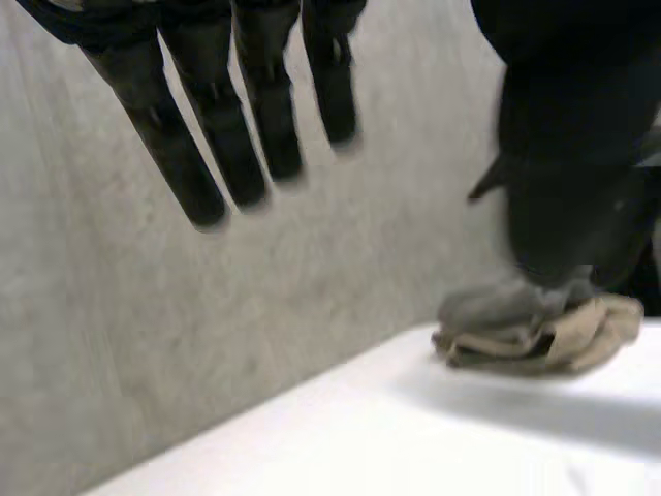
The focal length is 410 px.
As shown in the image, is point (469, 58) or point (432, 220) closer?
point (432, 220)

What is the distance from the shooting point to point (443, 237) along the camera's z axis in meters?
1.091

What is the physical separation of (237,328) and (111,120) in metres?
0.390

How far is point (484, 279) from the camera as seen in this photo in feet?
3.879

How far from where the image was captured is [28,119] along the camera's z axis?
56.1 centimetres

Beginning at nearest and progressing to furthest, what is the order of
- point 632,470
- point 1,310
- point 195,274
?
1. point 632,470
2. point 1,310
3. point 195,274

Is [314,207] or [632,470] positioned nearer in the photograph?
[632,470]

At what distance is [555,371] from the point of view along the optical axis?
511 millimetres

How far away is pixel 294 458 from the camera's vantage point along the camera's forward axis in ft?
1.572

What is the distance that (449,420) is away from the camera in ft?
1.550

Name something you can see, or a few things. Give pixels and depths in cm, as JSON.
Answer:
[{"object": "grey towel", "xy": [497, 310], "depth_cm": 55.0}]

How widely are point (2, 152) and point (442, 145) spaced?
0.984 m

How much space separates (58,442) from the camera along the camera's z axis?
20.93 inches

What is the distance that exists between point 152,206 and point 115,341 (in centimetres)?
21.4

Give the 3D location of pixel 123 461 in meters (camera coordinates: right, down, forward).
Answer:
(-0.297, 0.300, 0.573)

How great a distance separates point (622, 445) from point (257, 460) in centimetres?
38.6

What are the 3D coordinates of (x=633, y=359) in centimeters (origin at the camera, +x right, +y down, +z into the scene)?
(37.6, 13.4, 50.0)

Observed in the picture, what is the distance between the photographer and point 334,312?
0.837 meters
